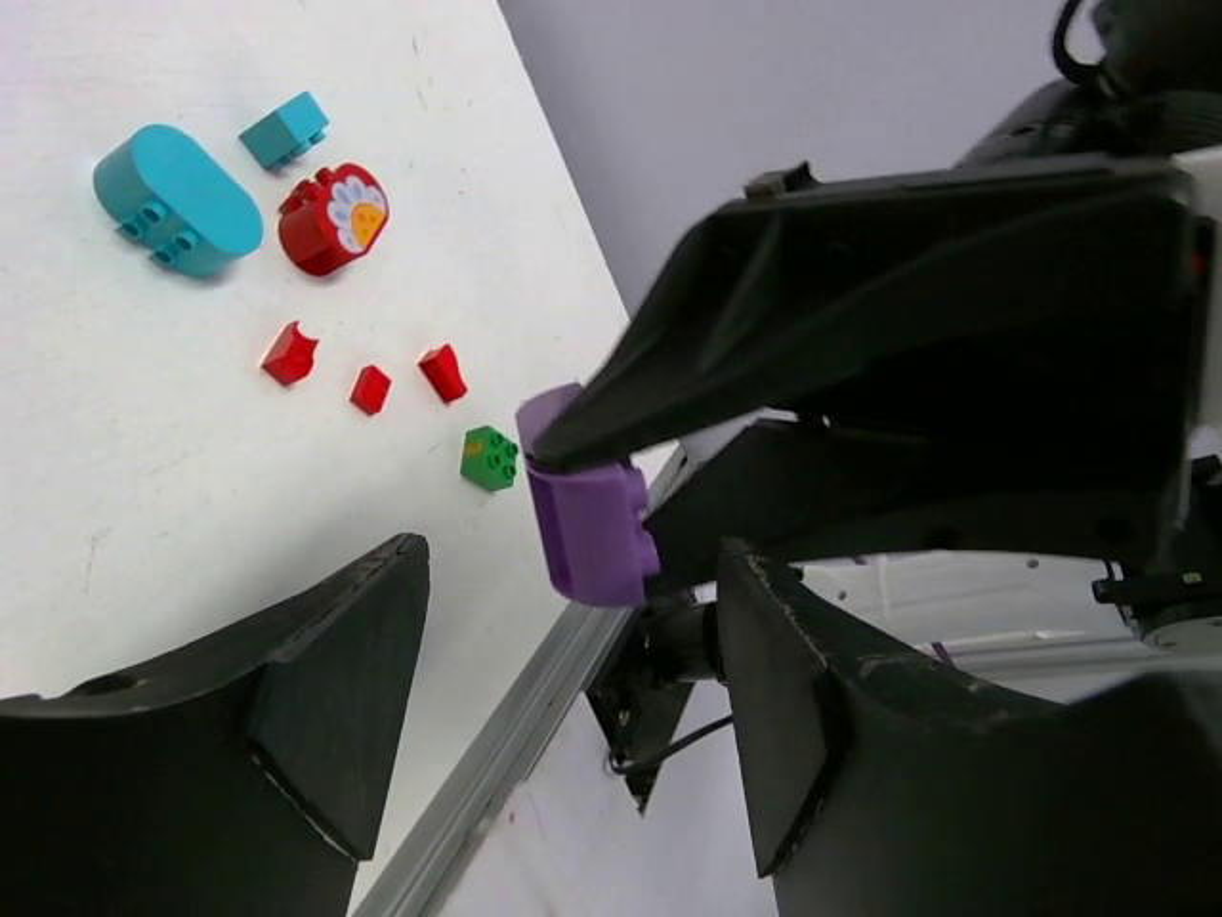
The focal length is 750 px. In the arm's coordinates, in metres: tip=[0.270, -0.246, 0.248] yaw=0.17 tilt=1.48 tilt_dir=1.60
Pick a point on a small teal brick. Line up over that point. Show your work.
Small teal brick: pixel (277, 138)
Where the gripper would land: (20, 690)
Gap right in the picture ≈ 0.006 m
Gap up in the picture ≈ 0.279 m
Picture right, in the arm's axes = (cos(yaw), sin(yaw)) = (cos(0.17), sin(0.17)) = (0.986, 0.169)
Picture up, in the arm's axes = (-sin(yaw), cos(yaw)) = (-0.169, 0.986)
Move = gap right × picture right + gap up × picture up = 0.006 × (0.986, 0.169) + 0.279 × (-0.169, 0.986) = (-0.041, 0.276) m
Goal = tip + move = (0.270, -0.246) + (-0.041, 0.276) = (0.229, 0.030) m
Distance to move = √((-0.041)² + 0.276²) = 0.279 m
Lined up before moving (within 0.02 m)? 0.279 ≥ 0.02, so no
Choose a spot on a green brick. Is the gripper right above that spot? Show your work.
Green brick: pixel (489, 457)
Where the gripper would land: (20, 690)
Gap right in the picture ≈ 0.199 m
Gap up in the picture ≈ 0.186 m
Picture right, in the arm's axes = (cos(yaw), sin(yaw)) = (cos(0.17), sin(0.17)) = (0.986, 0.169)
Picture up, in the arm's axes = (-sin(yaw), cos(yaw)) = (-0.169, 0.986)
Move = gap right × picture right + gap up × picture up = 0.199 × (0.986, 0.169) + 0.186 × (-0.169, 0.986) = (0.165, 0.217) m
Goal = tip + move = (0.270, -0.246) + (0.165, 0.217) = (0.435, -0.029) m
Distance to move = √(0.165² + 0.217²) = 0.273 m
Lined up (within 0.02 m)? 0.273 ≥ 0.02, so no
